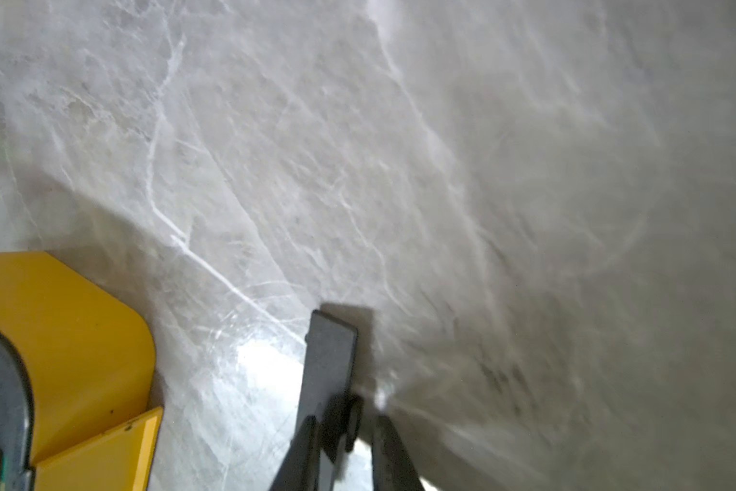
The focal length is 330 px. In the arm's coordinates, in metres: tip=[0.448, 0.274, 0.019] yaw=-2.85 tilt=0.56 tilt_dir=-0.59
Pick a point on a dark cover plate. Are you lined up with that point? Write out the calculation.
Dark cover plate: at (329, 357)
Where the gripper would land: (345, 433)
Error right in the picture ≈ -0.006 m
Error up in the picture ≈ 0.019 m
Picture right, in the arm's axes = (cos(yaw), sin(yaw)) = (cos(-2.85), sin(-2.85)) = (-0.958, -0.287)
Picture up, in the arm's axes = (-sin(yaw), cos(yaw)) = (0.287, -0.958)
Move = error right × picture right + error up × picture up = -0.006 × (-0.958, -0.287) + 0.019 × (0.287, -0.958) = (0.011, -0.016) m
Target = tip + move = (0.448, 0.274) + (0.011, -0.016) = (0.459, 0.258) m
Distance to move = √(0.011² + (-0.016)²) = 0.019 m
Lined up (within 0.02 m)? 0.019 < 0.02, so yes
